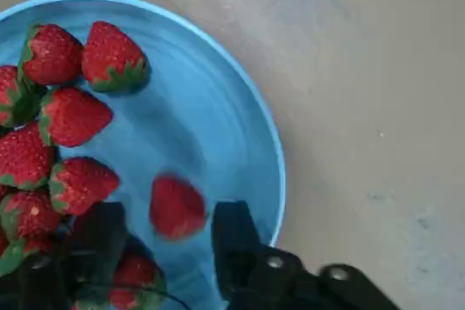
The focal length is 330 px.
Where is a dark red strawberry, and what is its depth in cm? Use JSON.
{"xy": [115, 65], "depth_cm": 15.5}
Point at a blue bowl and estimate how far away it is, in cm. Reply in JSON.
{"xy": [200, 122], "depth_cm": 18.5}
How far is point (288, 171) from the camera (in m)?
0.19
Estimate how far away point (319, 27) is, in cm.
17.6
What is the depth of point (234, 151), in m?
0.18
